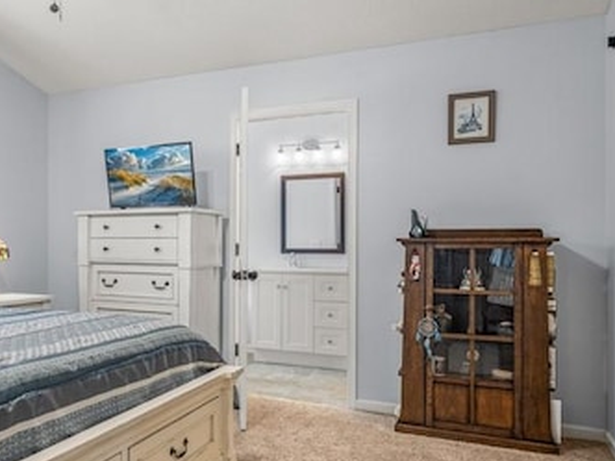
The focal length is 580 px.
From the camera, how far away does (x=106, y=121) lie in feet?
14.9

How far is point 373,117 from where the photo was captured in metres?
3.92

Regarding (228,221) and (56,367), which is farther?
(228,221)

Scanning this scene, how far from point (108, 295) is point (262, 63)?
2.01 metres

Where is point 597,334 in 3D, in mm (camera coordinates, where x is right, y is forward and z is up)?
(1599, 3522, -590)

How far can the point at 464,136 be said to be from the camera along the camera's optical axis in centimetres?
374

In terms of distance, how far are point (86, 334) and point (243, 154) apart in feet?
5.48

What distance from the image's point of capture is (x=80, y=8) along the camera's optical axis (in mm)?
3592

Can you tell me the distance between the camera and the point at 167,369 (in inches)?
84.7

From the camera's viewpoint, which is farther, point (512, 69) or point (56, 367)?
point (512, 69)

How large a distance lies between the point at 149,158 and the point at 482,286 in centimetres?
244

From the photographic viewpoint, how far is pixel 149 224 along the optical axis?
3.90 meters

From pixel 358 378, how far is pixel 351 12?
232 centimetres

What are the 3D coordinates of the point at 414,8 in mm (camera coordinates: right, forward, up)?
(597, 3544, 1297)

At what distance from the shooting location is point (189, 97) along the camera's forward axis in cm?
430

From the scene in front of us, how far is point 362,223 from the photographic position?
12.8 feet

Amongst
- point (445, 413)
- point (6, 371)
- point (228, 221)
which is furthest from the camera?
point (228, 221)

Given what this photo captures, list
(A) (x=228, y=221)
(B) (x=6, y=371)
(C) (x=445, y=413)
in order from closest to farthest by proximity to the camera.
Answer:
(B) (x=6, y=371), (C) (x=445, y=413), (A) (x=228, y=221)

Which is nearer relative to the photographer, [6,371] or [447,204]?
[6,371]

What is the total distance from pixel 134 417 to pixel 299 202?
3.72 m

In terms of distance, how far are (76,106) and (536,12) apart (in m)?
3.39

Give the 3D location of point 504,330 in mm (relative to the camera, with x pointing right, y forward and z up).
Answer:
(1053, 3346, -552)

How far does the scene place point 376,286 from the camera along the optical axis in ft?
12.7
